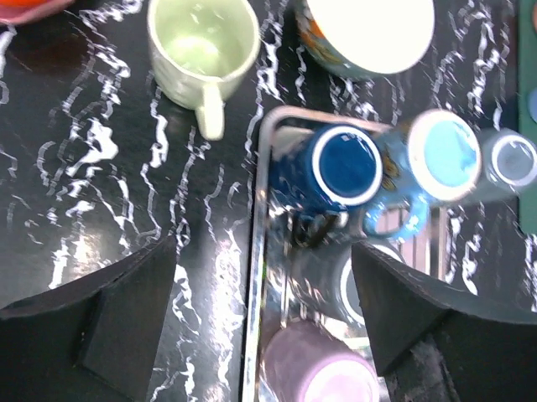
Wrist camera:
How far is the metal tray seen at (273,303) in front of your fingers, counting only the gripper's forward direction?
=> 6.4 cm.
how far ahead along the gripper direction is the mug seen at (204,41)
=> 24.1 cm.
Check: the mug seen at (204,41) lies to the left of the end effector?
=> Yes.
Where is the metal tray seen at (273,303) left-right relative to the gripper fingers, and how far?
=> 0.5 cm to the right.
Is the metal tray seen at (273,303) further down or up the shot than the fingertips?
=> Down.
